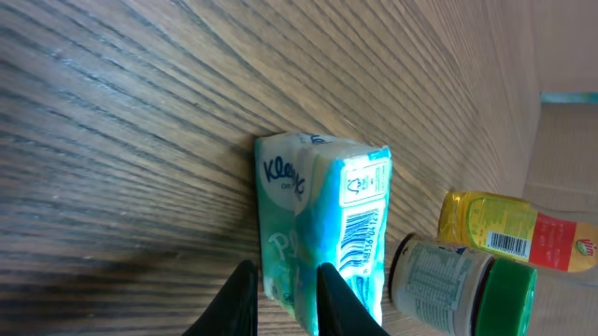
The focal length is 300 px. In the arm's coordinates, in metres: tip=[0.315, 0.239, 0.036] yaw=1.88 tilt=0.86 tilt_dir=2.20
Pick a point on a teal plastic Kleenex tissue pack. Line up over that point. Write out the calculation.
Teal plastic Kleenex tissue pack: at (322, 173)
Going straight down, the gripper lands at: (224, 242)
Error right in the image ≈ 0.007 m
Error up in the image ≈ 0.034 m
Image right, in the arm's axes = (cos(yaw), sin(yaw)) = (cos(1.88), sin(1.88)) = (-0.304, 0.953)
Image up, in the arm's axes = (-sin(yaw), cos(yaw)) = (-0.953, -0.304)
Move = error right * image right + error up * image up = 0.007 * (-0.304, 0.953) + 0.034 * (-0.953, -0.304) = (-0.035, -0.004) m
Goal = tip + move = (0.315, 0.239) + (-0.035, -0.004) = (0.280, 0.235) m
Length of the move = sqrt((-0.035)^2 + (-0.004)^2) = 0.035 m
Lined up before moving (within 0.02 m)? 0.035 >= 0.02, so no
